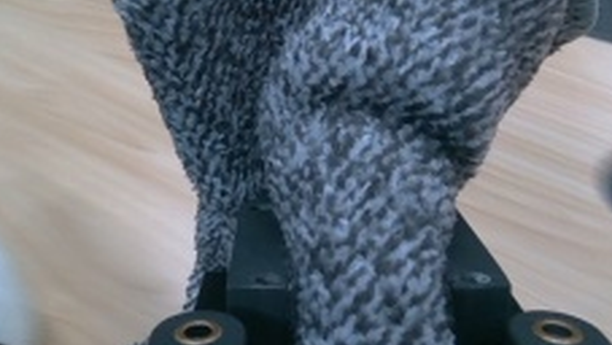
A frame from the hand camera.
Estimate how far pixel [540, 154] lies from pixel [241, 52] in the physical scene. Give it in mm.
241 millimetres.
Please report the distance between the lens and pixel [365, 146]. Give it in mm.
82 millimetres.
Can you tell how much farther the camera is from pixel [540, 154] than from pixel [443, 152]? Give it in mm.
214 millimetres.
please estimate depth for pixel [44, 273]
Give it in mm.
304 millimetres.
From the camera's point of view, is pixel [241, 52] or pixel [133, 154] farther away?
Pixel [133, 154].
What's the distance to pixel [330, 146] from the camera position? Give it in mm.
82 millimetres.
